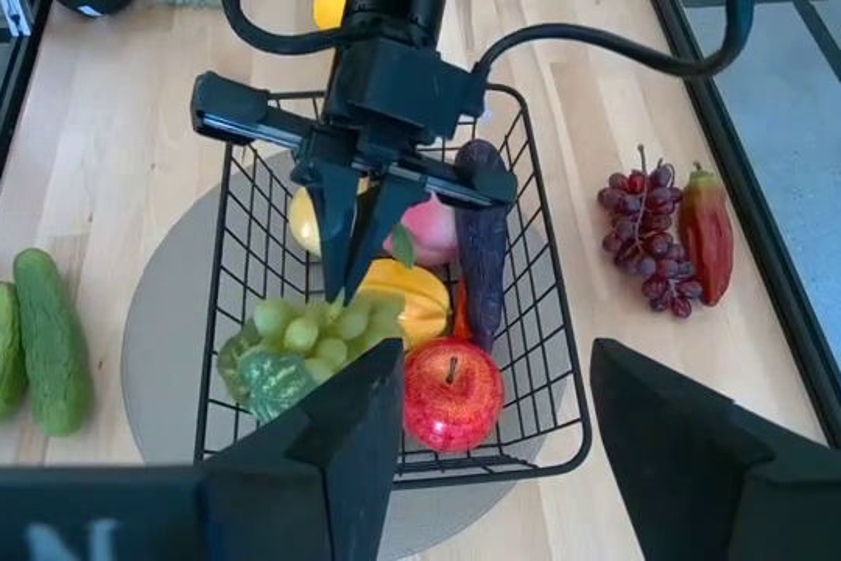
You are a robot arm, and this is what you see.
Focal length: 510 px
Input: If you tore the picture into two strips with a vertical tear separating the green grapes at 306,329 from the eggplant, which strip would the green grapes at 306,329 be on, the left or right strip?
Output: left
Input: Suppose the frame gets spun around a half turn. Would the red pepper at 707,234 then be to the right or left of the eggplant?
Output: left
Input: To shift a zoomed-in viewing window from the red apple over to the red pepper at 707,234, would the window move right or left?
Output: right
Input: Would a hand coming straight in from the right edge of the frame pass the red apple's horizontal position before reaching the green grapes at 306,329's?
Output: yes
